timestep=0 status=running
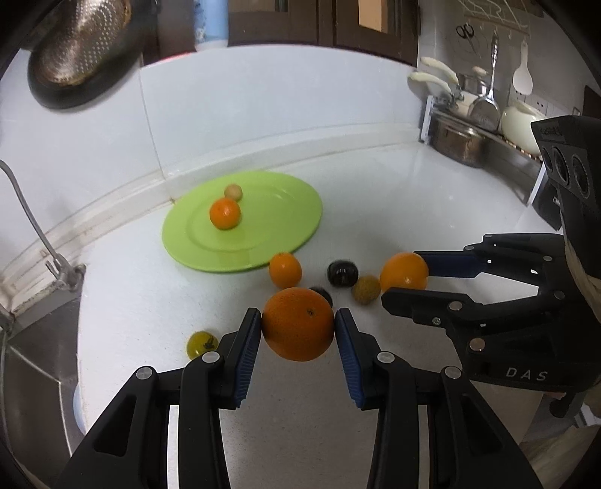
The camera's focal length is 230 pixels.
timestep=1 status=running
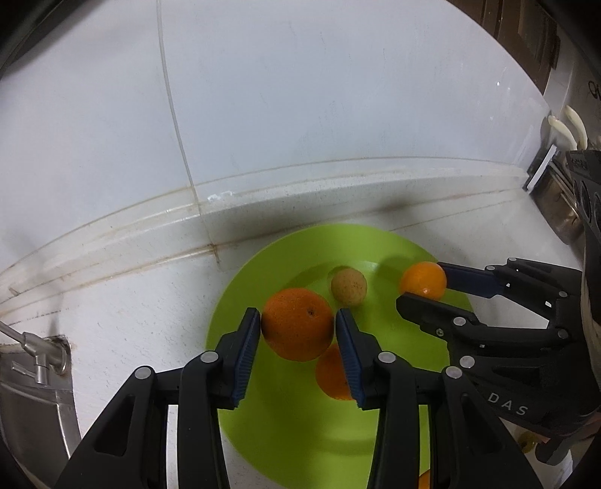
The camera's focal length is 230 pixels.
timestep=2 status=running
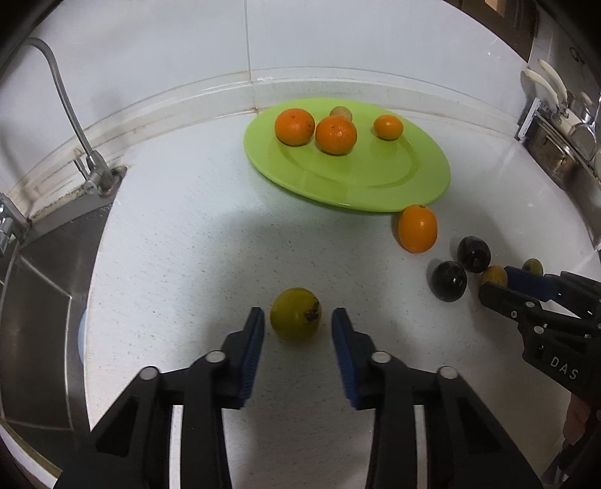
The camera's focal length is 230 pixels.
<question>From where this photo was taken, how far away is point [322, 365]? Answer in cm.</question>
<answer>About 11.7 cm from the camera.</answer>
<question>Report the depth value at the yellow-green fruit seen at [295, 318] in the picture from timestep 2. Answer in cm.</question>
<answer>About 10.8 cm.</answer>
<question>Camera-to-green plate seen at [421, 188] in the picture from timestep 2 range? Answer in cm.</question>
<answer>Maybe 17.4 cm.</answer>
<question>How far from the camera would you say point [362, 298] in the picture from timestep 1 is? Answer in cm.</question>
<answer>Approximately 16.3 cm.</answer>
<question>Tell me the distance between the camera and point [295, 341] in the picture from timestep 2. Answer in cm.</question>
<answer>Maybe 12.5 cm.</answer>
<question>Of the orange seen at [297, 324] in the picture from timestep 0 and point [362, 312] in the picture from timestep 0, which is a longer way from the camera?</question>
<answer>Looks like point [362, 312] in the picture from timestep 0.</answer>
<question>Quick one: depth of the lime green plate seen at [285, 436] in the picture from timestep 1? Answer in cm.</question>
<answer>Looks like 11.2 cm.</answer>
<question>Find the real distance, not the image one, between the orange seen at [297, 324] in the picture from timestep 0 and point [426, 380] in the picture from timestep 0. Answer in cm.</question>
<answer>Close to 6.3 cm.</answer>
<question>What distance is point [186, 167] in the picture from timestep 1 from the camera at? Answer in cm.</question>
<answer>Roughly 14.5 cm from the viewpoint.</answer>
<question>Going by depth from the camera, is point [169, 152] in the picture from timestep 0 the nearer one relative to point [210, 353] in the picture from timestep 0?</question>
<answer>No</answer>
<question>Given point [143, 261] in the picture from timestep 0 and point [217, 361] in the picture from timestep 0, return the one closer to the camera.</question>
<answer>Point [217, 361] in the picture from timestep 0 is the nearer one.</answer>
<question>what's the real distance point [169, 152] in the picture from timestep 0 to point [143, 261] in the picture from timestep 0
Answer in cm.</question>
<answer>Somewhere around 18.6 cm.</answer>
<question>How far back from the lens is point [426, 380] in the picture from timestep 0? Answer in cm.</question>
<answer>Depth: 6.4 cm.</answer>
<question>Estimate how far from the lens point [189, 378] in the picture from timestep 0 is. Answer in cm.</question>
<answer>Estimated at 6.3 cm.</answer>
